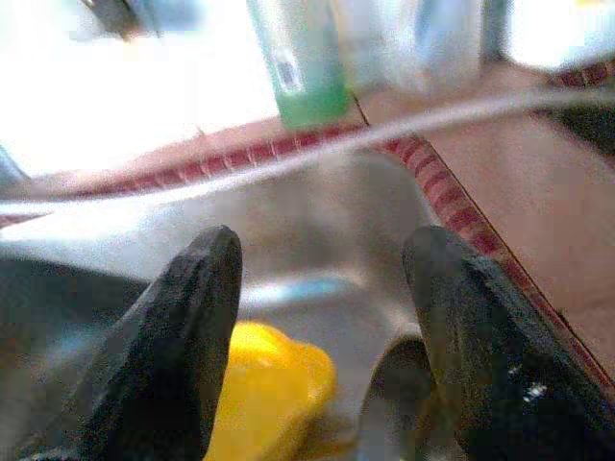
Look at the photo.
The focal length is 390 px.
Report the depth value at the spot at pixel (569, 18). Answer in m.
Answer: 0.255
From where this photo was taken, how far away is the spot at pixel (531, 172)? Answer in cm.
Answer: 21.0
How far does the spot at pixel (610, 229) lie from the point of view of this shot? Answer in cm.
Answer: 16.2
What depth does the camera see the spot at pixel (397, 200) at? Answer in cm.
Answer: 25.5
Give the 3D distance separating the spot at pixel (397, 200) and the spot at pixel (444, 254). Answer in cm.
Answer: 17.8
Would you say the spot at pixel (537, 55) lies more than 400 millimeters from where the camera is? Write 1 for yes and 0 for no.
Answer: 0
